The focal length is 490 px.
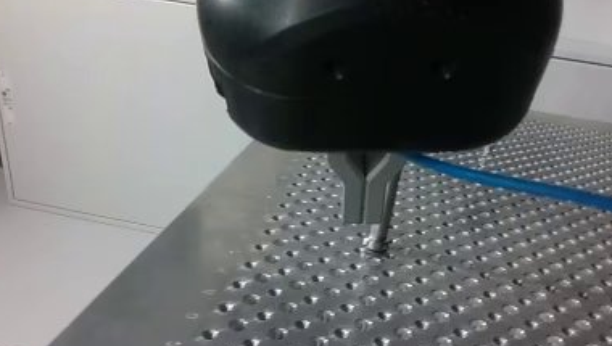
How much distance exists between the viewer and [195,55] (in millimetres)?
1278

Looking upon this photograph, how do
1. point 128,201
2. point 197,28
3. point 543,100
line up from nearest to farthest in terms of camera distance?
point 543,100 < point 197,28 < point 128,201

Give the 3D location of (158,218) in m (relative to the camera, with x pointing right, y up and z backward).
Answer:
(-0.448, -0.138, -1.509)

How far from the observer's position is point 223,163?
138.8 cm

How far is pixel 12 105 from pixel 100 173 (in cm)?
31.1

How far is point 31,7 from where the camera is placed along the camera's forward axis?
4.365 feet

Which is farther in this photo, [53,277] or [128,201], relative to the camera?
[128,201]

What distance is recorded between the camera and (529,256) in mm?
328

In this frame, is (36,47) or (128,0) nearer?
(128,0)

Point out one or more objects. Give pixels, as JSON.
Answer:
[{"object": "blue cable", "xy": [527, 189]}]

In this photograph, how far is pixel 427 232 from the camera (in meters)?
0.34

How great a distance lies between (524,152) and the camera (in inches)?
21.12

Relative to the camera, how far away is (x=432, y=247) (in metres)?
0.33

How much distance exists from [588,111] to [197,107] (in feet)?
3.18

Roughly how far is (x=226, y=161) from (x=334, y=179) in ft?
3.29

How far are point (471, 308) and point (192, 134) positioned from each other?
46.80 inches

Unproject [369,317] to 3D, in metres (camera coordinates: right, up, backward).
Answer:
(0.033, -0.076, -0.253)

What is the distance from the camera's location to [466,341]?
0.798 feet
